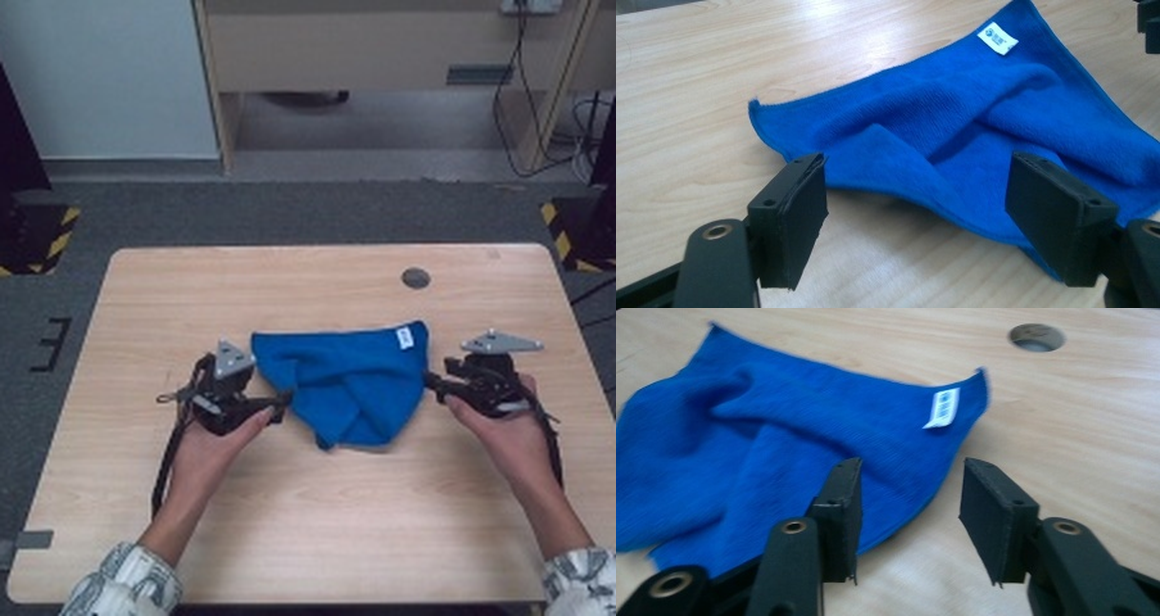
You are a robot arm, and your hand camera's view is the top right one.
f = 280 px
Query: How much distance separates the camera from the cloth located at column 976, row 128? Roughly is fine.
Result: 20 centimeters
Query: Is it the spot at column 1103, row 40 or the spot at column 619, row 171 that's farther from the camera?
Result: the spot at column 1103, row 40
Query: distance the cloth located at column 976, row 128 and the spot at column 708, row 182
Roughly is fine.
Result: 18 centimeters
